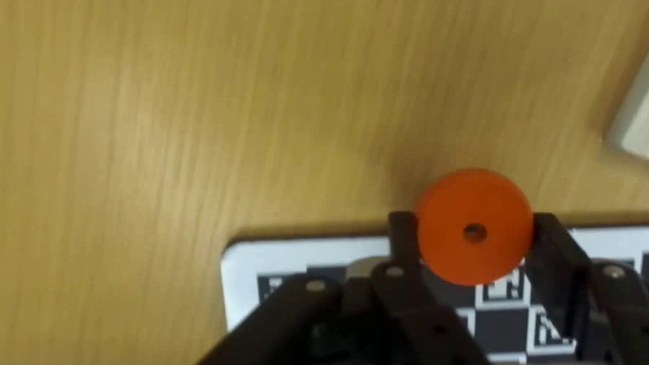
the checkered board at <310, 249> z-depth	0.186 m
range to the orange disc at <473, 200>	0.153 m
d(the checkered board at <310, 249>, the surface at <334, 116>)	0.047 m
the surface at <334, 116> range from camera	0.174 m
true distance the orange disc at <473, 200> to the surface at <409, 57>	0.050 m
sensor-to-surface at <566, 100> distance	0.169 m
point-to-point distance the surface at <145, 210>–the surface at <129, 233>	0.011 m
3D dist the surface at <566, 100> to the surface at <512, 4>	0.037 m
